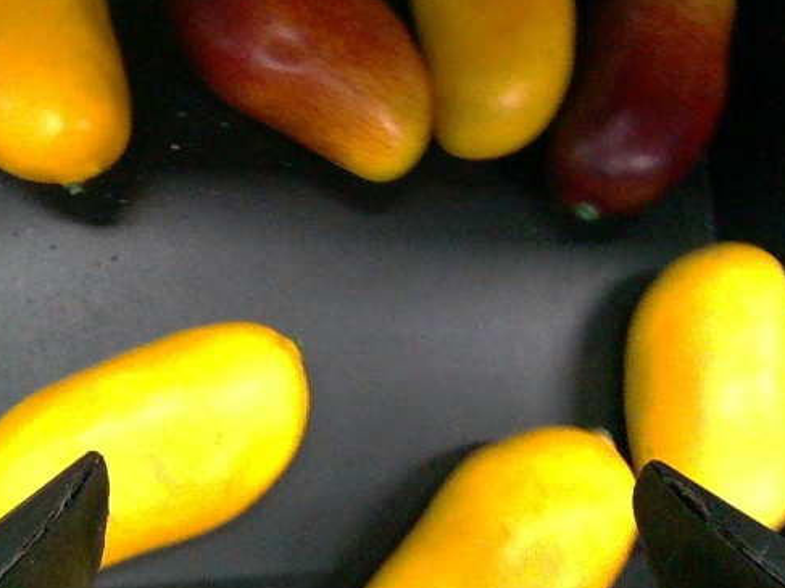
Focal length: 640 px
Q1. Are my finger tips less than 27 cm off from the mango at [495, 564]? Answer in JSON.
A1. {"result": true}

Q2. By how much should the gripper move forward to bring its tips level with the dark tray at [287, 265], in centimeters? Roughly is fine. Answer in JSON.
A2. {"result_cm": 16}

Q3. Am I to the right of the dark tray at [287, 265], meaning I should slide left? Answer in JSON.
A3. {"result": true}

